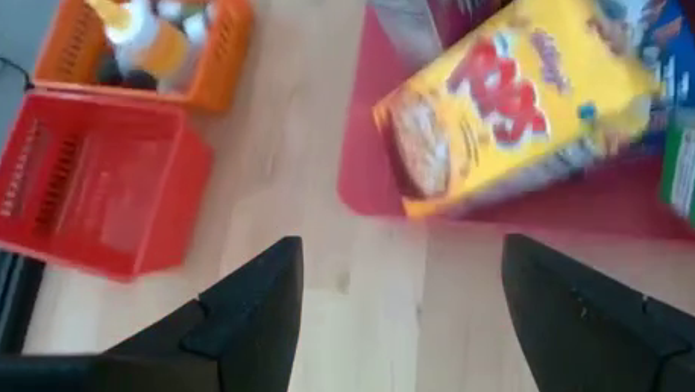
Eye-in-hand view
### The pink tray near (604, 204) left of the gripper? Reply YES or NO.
NO

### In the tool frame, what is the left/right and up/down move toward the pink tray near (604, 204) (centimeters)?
It's 12.8 cm to the right and 5.7 cm down.

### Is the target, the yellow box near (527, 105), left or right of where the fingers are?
From what I can see, right.

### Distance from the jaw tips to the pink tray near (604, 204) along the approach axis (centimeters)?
15.3 cm from the fingertips.

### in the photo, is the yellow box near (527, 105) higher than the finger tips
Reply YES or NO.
YES.

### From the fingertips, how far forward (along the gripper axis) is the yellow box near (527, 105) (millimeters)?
Around 124 mm to go.

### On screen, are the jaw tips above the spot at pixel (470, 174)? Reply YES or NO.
NO.

